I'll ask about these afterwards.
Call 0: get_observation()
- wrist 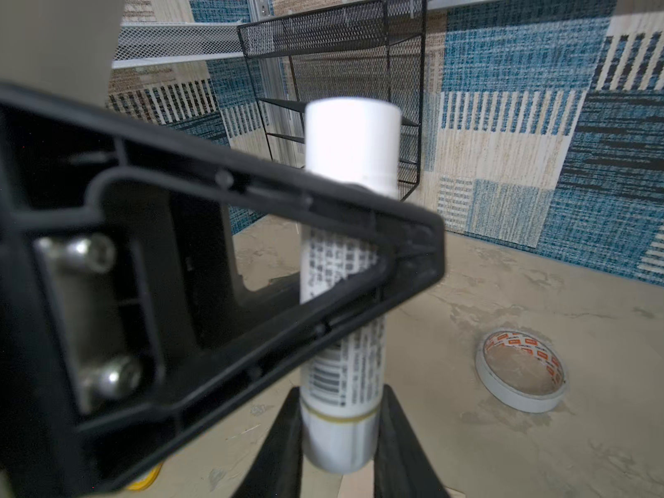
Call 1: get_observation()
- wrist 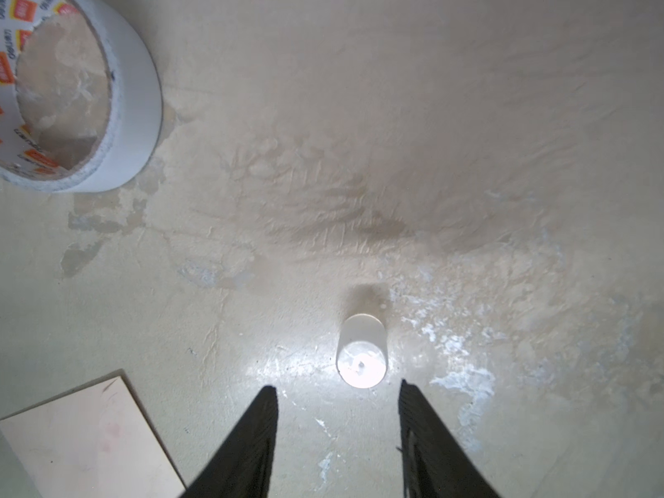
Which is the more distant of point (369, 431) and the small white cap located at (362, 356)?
point (369, 431)
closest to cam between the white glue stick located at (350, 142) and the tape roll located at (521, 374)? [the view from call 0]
white glue stick
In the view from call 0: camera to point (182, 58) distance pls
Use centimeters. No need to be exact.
53
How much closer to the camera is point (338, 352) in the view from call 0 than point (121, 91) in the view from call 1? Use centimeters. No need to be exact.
5
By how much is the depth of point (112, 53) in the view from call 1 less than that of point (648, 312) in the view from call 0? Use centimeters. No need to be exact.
26
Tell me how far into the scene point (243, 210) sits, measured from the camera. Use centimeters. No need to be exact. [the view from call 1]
15
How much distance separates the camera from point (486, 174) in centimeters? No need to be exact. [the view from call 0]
53
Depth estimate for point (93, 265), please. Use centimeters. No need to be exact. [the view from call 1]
17
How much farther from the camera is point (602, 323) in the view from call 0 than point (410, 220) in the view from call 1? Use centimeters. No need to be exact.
24
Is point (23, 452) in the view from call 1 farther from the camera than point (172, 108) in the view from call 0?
no
